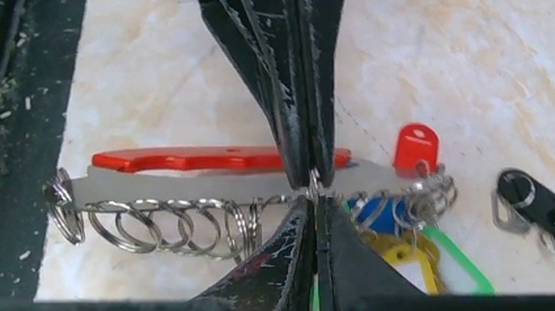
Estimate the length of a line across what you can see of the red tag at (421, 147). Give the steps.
Real size ≈ 2.1 cm
Edges: (396, 146), (437, 148)
Size in pixels = √((437 - 396)² + (148 - 146)²) = 41 px
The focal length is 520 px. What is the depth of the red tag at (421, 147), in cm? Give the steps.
Distance = focal length · real size / size in pixels = 520 · 2.1 / 41 = 26.6 cm
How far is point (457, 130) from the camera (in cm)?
28.4
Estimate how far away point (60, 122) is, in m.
0.27
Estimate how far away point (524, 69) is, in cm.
31.6
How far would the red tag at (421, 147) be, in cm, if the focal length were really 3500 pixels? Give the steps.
Distance = focal length · real size / size in pixels = 3500 · 2.1 / 41 = 179.3 cm
